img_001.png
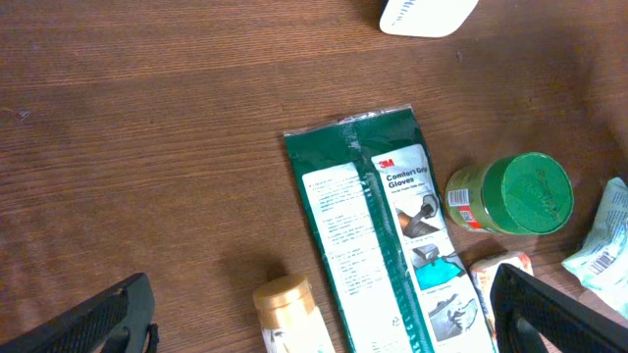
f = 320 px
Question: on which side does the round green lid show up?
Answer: right

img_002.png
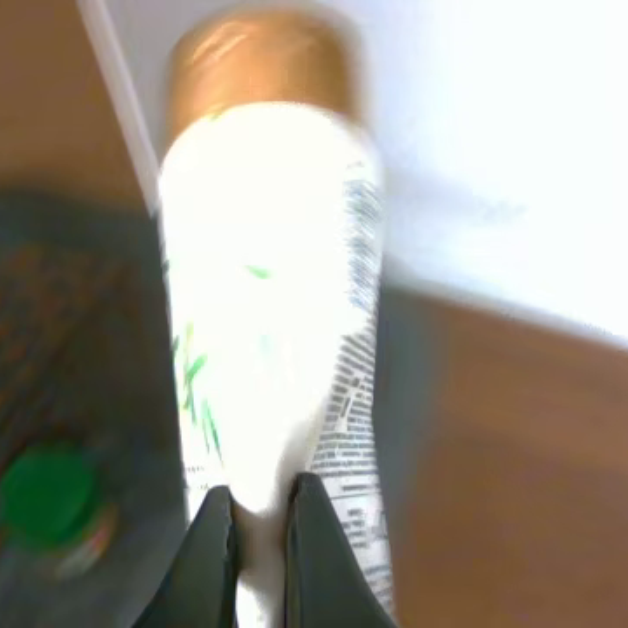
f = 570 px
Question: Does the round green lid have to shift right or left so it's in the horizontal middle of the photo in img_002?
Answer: right

